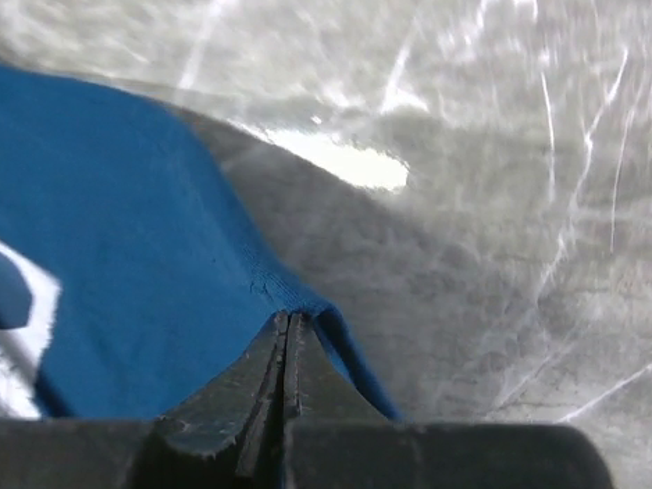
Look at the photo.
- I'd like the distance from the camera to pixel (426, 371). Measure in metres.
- Looks like 0.272 m.
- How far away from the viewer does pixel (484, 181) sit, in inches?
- It's 10.1 in away.
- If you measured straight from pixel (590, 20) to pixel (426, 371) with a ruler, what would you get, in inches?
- I get 6.9 in.
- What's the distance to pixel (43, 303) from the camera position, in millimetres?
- About 369 mm.
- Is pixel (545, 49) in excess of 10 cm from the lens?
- yes
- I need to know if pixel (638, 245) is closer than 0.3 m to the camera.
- yes
